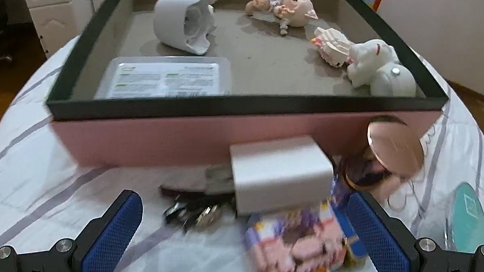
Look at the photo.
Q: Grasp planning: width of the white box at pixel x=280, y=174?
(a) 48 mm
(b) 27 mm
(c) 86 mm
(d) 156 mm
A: (a) 48 mm
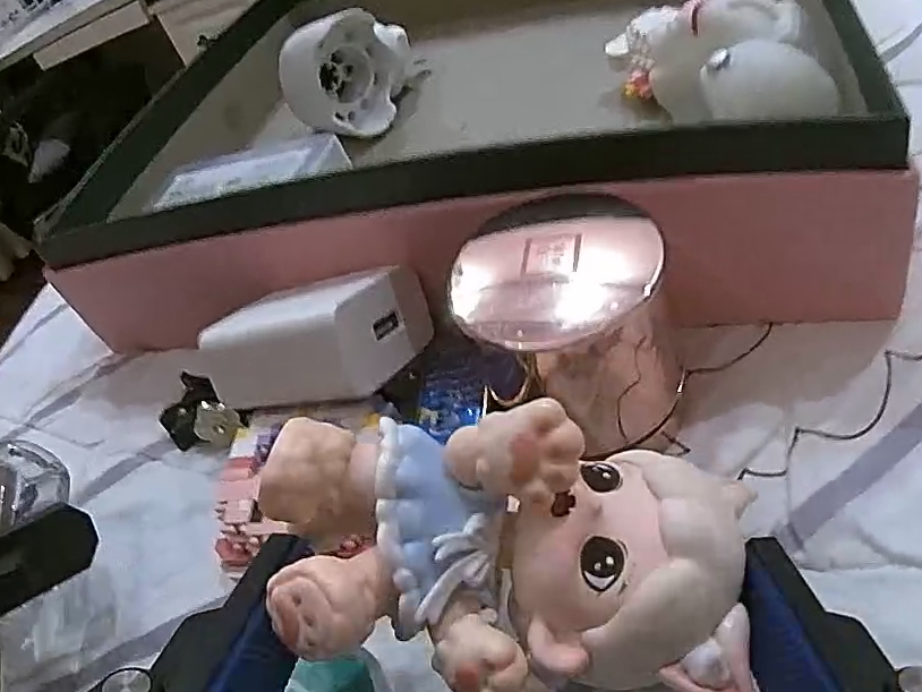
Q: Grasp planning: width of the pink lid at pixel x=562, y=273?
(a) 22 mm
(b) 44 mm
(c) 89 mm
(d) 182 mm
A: (b) 44 mm
